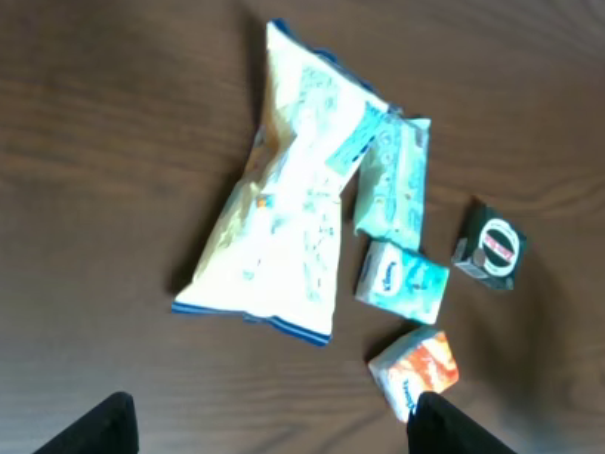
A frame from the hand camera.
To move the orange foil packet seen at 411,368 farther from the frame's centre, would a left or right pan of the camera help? left
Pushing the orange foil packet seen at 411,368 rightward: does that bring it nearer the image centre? no
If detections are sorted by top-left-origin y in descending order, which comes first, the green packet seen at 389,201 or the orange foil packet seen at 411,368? the orange foil packet
